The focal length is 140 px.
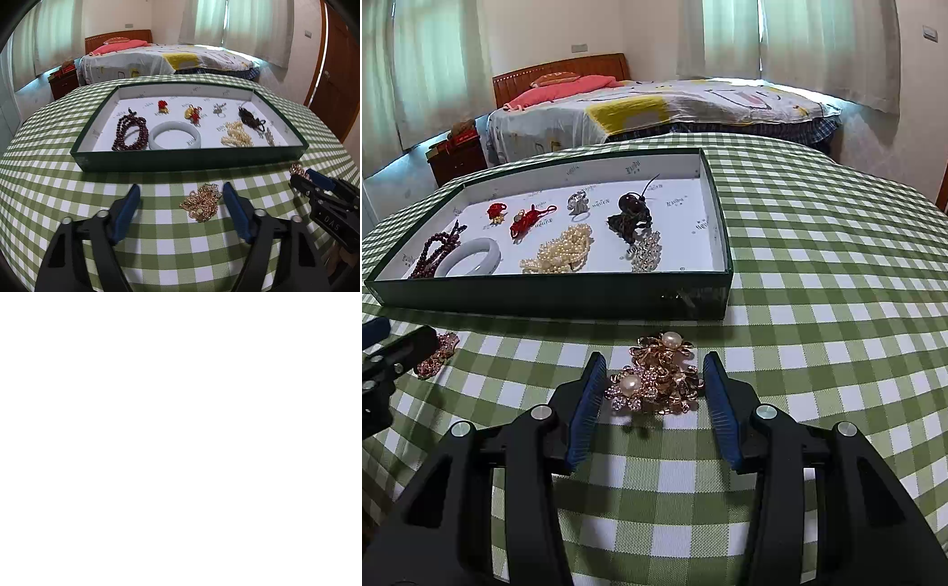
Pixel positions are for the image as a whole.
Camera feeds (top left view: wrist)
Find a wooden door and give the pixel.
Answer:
[338, 67]

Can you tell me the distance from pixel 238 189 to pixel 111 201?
0.436 feet

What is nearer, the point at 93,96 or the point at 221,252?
the point at 221,252

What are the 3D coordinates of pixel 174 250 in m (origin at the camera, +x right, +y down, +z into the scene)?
(-0.006, 0.083, 0.092)

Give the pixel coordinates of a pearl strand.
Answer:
[236, 137]

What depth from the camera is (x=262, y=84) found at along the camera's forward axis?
1.379m

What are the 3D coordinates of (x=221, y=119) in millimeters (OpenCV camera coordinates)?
(72, -55, 233)

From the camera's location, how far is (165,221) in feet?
0.365

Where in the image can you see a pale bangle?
(174,138)

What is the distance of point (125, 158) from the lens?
0.125 m

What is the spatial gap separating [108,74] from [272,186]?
118.0cm

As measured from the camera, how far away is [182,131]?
20.0cm

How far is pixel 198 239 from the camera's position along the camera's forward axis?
0.100 metres

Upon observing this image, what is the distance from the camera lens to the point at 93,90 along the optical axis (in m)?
0.346

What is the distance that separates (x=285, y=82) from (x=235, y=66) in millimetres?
840

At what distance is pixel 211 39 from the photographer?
1.369 metres

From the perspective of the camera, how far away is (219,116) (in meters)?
0.238

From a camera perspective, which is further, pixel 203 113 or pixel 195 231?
pixel 203 113

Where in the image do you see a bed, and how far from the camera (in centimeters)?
(157, 58), 49.9 centimeters

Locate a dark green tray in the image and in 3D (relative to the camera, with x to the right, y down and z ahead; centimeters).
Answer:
(189, 157), at (0.7, 0.7, 13.3)

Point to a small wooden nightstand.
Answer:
[64, 83]

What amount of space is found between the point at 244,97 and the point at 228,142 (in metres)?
0.191

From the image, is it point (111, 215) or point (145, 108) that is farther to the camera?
point (145, 108)
